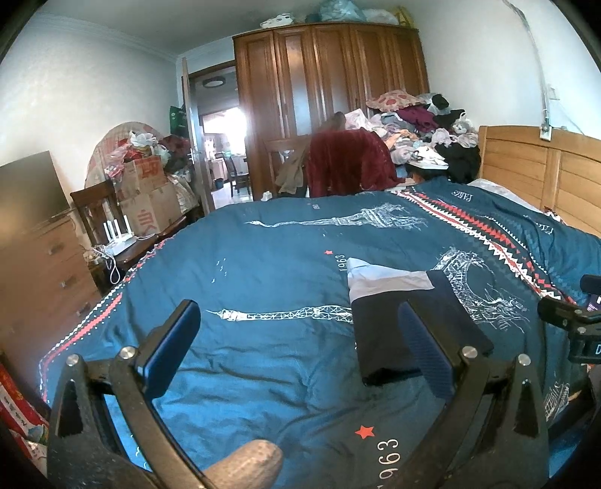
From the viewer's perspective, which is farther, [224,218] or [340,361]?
[224,218]

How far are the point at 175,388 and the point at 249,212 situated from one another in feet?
3.063

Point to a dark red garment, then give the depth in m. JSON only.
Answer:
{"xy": [349, 161], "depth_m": 1.522}

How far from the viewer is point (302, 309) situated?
20.66 inches

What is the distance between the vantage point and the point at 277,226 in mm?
925

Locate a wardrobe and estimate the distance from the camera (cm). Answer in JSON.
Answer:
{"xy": [326, 97], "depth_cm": 182.2}

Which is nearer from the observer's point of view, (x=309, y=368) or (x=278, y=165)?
(x=309, y=368)

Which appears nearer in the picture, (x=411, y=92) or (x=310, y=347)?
(x=310, y=347)

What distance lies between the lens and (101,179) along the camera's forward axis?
4.174 feet

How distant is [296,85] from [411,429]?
7.774ft

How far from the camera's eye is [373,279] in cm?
57.7

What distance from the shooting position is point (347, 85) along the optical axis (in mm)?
1775

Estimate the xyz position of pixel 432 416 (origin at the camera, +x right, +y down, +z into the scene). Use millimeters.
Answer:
(216, 268, 243)

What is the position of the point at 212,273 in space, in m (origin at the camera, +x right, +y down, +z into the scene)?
(-0.244, 0.083, 0.649)

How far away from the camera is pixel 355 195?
1.325 metres

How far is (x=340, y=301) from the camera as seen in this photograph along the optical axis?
1.774ft

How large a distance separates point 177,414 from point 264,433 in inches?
6.03

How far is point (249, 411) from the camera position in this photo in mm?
300

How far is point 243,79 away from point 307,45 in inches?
27.85

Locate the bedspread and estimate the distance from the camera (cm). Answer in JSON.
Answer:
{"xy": [262, 263], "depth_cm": 69.6}

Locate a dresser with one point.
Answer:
[40, 271]
